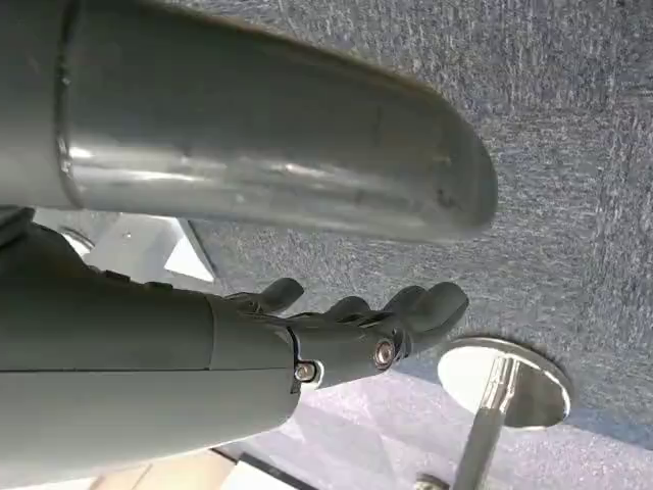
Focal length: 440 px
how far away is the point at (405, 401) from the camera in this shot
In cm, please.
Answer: 132.9
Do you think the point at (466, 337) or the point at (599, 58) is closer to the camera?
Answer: point at (599, 58)
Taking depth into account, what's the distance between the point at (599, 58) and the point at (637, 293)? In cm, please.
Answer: 40.4
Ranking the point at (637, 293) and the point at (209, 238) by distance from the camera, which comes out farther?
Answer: point at (209, 238)
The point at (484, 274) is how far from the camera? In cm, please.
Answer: 84.0
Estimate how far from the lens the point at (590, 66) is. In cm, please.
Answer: 53.2
